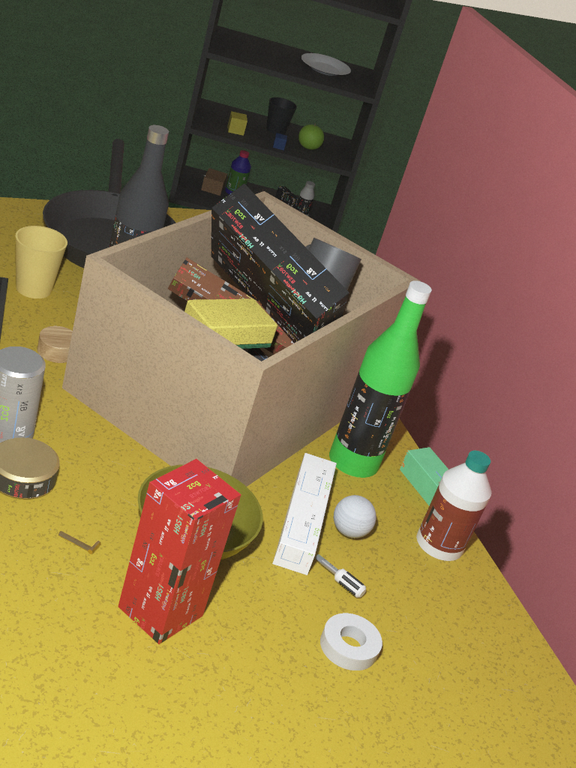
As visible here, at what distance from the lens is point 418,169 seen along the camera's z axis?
2237 mm

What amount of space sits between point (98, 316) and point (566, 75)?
5079mm

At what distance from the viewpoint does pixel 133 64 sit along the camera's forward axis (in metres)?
4.49

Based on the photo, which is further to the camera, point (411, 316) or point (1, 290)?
point (1, 290)

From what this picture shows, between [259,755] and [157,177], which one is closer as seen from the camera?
[259,755]

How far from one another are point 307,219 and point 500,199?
442mm

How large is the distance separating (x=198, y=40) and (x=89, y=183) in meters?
1.62

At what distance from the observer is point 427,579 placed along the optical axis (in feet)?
4.82

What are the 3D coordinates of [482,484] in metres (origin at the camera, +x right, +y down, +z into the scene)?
(0.252, 0.130, 1.454)

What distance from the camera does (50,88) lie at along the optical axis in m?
4.09

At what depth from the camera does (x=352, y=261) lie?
5.275 ft

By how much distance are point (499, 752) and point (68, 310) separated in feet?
3.05

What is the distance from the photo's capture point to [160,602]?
4.061 feet

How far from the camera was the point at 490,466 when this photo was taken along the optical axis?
6.648 ft

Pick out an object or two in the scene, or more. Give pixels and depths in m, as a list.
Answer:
- can (27, 468): 1.389 m
- screwdriver (344, 578): 1.405 m

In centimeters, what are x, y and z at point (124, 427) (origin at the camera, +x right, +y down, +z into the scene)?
(-22.6, 6.1, 154.7)

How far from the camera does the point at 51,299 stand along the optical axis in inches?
69.61

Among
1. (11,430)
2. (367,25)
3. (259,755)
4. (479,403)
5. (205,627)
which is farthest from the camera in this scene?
(367,25)
